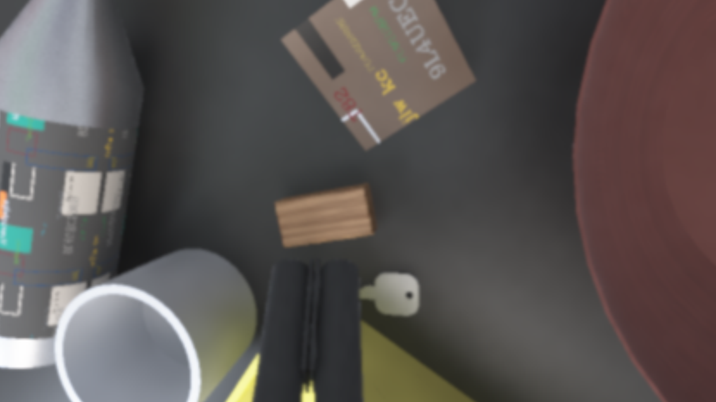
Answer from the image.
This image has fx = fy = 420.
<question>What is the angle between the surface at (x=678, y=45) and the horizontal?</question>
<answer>40 deg.</answer>
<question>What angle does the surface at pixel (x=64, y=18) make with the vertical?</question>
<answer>51 deg.</answer>
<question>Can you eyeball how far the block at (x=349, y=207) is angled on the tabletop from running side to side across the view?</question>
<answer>11 deg.</answer>
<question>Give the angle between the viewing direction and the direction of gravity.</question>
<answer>14 deg.</answer>
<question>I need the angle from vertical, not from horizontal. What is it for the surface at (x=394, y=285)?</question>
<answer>90 deg.</answer>
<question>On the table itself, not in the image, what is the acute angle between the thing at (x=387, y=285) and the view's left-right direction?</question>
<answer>1 deg.</answer>
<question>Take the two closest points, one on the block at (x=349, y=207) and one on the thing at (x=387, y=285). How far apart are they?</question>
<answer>2.3 centimeters.</answer>
